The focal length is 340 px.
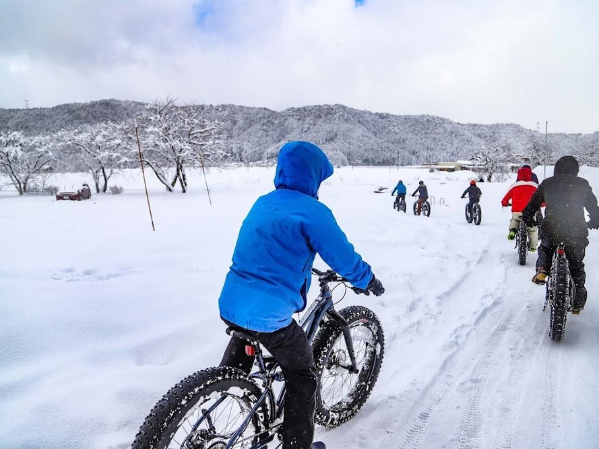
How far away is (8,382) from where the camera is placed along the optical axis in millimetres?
2591

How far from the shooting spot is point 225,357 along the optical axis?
198 centimetres

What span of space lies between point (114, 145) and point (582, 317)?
3116 centimetres

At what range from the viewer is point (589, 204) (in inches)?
144

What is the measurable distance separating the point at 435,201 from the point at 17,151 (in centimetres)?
2843

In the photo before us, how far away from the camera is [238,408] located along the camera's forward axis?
2098 mm

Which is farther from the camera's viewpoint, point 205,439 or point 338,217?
point 338,217

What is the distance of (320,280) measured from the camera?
2214mm

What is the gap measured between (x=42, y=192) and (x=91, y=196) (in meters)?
4.26

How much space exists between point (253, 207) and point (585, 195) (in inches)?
152

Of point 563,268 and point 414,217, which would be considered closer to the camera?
point 563,268

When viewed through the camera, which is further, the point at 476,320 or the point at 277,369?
the point at 476,320

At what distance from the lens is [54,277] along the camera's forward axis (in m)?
4.77

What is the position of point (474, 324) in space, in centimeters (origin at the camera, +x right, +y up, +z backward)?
(205, -118, -390)

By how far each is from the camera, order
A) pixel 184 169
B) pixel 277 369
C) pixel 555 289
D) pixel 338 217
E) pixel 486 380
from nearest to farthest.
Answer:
pixel 277 369 → pixel 486 380 → pixel 555 289 → pixel 338 217 → pixel 184 169

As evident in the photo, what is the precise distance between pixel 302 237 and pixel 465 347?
2.66 metres

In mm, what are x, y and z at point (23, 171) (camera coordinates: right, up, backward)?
(-19430, 3747, -24247)

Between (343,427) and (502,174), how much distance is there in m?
60.5

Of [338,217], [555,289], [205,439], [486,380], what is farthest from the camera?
[338,217]

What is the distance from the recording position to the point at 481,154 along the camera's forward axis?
63.5 meters

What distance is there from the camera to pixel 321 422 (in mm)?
2276

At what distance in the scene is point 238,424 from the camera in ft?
7.07

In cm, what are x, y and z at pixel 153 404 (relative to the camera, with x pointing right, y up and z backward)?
(-111, -137, -259)
